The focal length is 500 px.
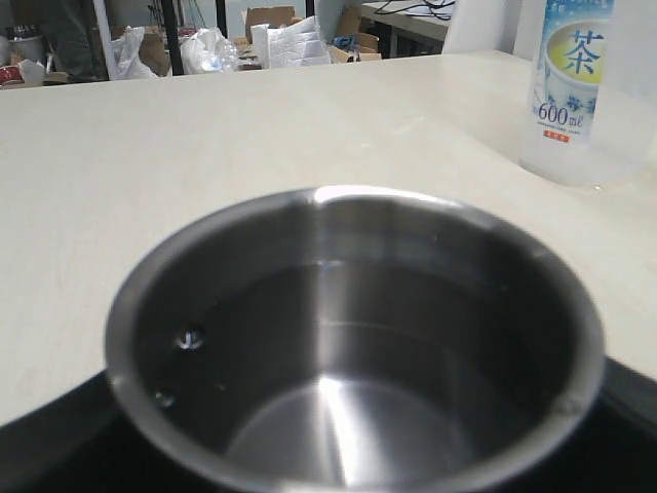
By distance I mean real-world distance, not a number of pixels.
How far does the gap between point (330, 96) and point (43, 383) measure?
35.5 centimetres

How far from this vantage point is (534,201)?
278mm

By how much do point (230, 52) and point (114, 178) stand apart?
272.0 centimetres

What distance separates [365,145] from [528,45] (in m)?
0.34

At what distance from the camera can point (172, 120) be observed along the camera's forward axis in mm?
407

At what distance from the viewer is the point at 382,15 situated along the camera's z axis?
0.99 metres

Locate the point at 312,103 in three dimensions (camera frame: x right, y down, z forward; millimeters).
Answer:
(-13, -108, 446)

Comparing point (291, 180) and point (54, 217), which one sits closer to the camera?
point (54, 217)

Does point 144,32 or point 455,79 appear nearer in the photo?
point 455,79

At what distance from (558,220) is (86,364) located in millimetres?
224

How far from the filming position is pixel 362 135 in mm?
374

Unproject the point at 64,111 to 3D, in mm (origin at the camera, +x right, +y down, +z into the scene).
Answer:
(-221, -96, 429)

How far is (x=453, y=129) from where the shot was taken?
0.38m

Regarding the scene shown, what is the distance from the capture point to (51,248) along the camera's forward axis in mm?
242

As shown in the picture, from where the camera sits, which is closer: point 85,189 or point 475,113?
point 85,189

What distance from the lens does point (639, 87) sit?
267 millimetres

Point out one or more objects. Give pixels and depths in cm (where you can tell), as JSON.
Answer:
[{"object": "cup", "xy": [349, 309]}, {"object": "jug", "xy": [575, 83], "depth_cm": 26.9}]

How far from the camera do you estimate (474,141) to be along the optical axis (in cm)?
36.1
